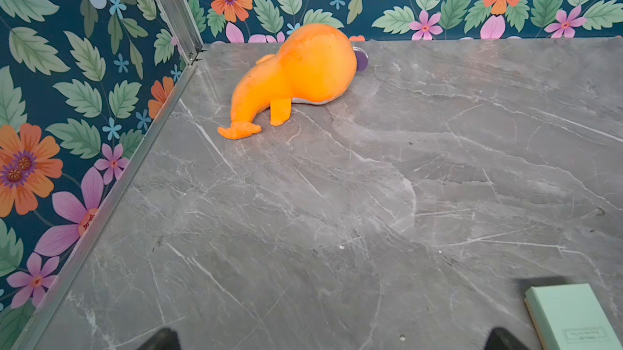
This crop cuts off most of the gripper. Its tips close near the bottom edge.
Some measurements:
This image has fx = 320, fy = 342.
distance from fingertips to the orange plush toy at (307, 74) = 39 cm
